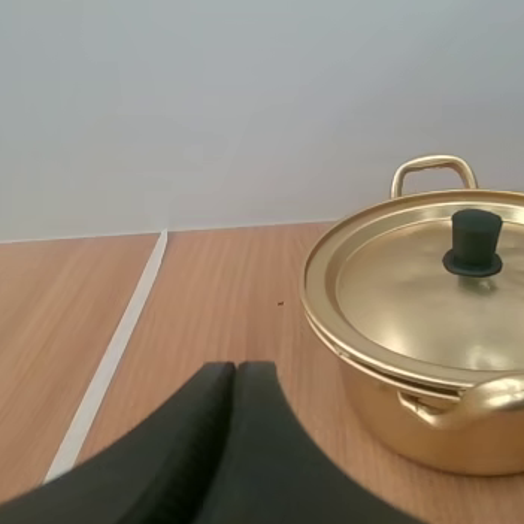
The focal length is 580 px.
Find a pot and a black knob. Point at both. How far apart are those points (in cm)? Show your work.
Pot: pixel (485, 318), depth: about 24.9 cm
Black knob: pixel (475, 229), depth: about 26.5 cm
Difference in the image plane: about 3.9 cm
Depth difference = 26.5 - 24.9 = 1.6 cm
Straight-line distance = sqrt(difference in the image plane^2 + depth difference^2) = sqrt(3.9^2 + 1.6^2) = 4.2 cm
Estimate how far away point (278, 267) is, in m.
0.447
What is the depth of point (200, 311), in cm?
40.4
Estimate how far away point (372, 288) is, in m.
0.281
